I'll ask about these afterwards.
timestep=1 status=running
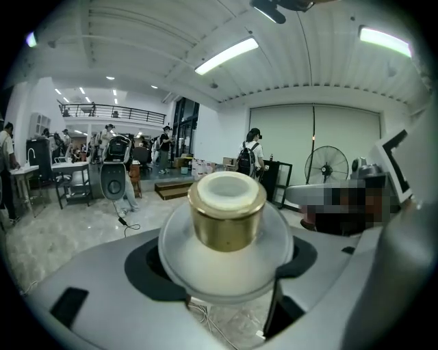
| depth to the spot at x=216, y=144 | 11.6 feet |
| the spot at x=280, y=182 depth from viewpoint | 6.8 feet |
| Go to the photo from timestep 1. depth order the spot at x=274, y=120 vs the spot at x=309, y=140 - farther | the spot at x=274, y=120 |
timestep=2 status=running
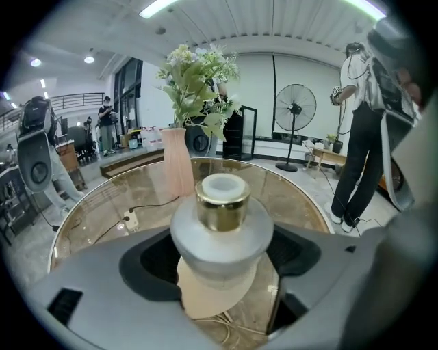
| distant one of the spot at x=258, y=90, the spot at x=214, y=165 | the spot at x=258, y=90 |
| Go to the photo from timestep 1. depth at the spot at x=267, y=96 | 7.1 feet |
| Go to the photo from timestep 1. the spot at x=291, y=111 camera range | 6.7 feet |
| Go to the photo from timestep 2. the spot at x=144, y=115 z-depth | 9.1 feet |
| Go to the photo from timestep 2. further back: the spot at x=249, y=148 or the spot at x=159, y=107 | the spot at x=159, y=107 |
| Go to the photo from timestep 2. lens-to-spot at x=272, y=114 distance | 6.4 feet |
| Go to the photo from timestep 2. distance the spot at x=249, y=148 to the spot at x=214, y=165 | 6.4 feet |
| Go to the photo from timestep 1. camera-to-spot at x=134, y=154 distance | 7.2 feet |
